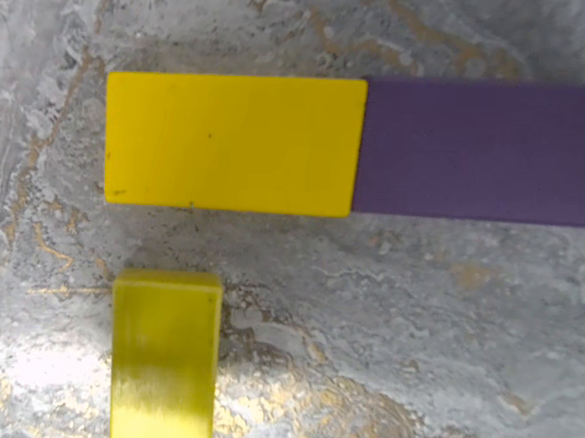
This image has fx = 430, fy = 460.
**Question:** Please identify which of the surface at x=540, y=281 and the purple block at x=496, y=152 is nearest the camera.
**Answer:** the purple block at x=496, y=152

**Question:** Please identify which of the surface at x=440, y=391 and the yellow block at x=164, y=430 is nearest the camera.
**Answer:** the yellow block at x=164, y=430

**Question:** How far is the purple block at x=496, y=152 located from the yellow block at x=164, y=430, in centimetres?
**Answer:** 10 cm

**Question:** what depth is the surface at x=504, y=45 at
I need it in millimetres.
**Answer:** 135 mm

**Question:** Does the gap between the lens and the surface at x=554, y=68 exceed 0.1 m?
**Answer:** yes

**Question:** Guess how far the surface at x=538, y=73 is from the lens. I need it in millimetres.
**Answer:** 138 mm

